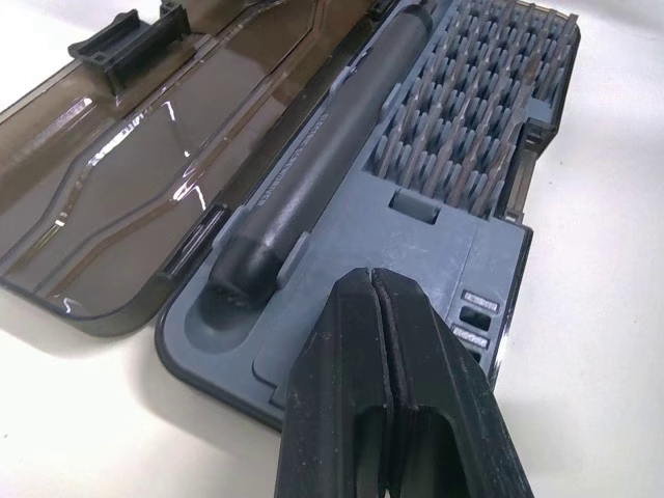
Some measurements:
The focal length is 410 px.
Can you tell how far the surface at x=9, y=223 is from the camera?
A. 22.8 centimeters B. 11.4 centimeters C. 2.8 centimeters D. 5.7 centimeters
B
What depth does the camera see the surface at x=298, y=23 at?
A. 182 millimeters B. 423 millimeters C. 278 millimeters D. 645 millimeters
A
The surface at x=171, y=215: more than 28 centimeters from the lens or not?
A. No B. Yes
A
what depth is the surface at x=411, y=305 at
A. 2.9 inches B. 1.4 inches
A
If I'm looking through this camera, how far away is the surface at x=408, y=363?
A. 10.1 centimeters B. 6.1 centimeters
B
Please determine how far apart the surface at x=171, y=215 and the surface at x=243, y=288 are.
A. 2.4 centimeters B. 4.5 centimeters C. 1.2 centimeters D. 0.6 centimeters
B
